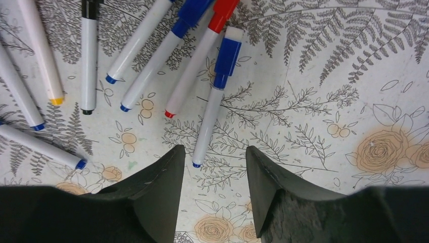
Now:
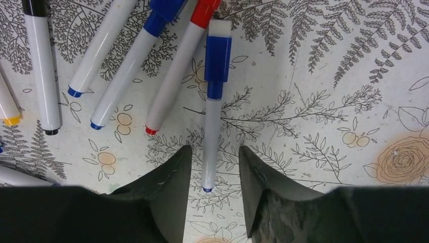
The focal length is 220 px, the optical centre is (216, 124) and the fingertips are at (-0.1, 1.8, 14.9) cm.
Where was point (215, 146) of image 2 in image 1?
[220, 131]
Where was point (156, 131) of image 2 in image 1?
[173, 115]
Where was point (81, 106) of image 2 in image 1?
[113, 92]
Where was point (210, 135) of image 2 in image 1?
[216, 121]
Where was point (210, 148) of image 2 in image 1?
[216, 132]
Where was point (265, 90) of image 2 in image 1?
[264, 85]
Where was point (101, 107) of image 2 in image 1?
[130, 93]
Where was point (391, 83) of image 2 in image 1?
[366, 84]
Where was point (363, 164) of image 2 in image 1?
[345, 153]
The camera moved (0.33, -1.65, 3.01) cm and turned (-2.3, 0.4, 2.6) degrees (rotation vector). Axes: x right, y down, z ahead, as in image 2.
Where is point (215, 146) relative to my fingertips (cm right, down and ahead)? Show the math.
In image 1: (220, 131)
Lens distortion: small
With the camera's turn undone = (220, 131) rotated by (2.3, -0.4, -2.6) degrees = (219, 122)
Parallax in y = 122 - 146 = -24 px
Pixels from centre = 122 - 124 = -2 px
Depth = (focal length * move down - pixels from centre * move ahead) / parallax = (220 * (-1.65) - (-2) * 3.01) / (-24) = (-363 - (-6.02)) / (-24) = -356.98 / (-24) = 14.9 cm
Right of the camera = (x - centre x) * depth / focal length = (215 - 216) * 14.9 / 220 = -0.1 cm
Down from the camera = (y - centre y) * depth / focal length = (146 - 124) * 14.9 / 220 = 1.5 cm
Offset = (right, down, depth) - fingertips = (-0.1, 1.5, 14.9) - (-0.1, 1.8, 14.9) = (0.0, -0.3, 0.0) cm
Would closing now pinch that exact spot? yes
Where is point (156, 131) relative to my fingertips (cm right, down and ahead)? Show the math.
In image 1: (173, 115)
Lens distortion: small
With the camera's turn undone = (173, 115) rotated by (2.3, -0.4, -2.6) degrees = (171, 108)
Parallax in y = 108 - 131 = -23 px
Pixels from centre = 108 - 124 = -16 px
Depth = (focal length * move down - pixels from centre * move ahead) / parallax = (220 * (-1.65) - (-16) * 3.01) / (-23) = (-363 - (-48.16)) / (-23) = -314.84 / (-23) = 13.7 cm
Right of the camera = (x - centre x) * depth / focal length = (156 - 216) * 13.7 / 220 = -3.7 cm
Down from the camera = (y - centre y) * depth / focal length = (131 - 124) * 13.7 / 220 = 0.4 cm
Offset = (right, down, depth) - fingertips = (-3.7, 0.4, 13.7) - (-0.1, 1.8, 14.9) = (-3.6, -1.4, -1.2) cm
Would closing now pinch that exact spot? no
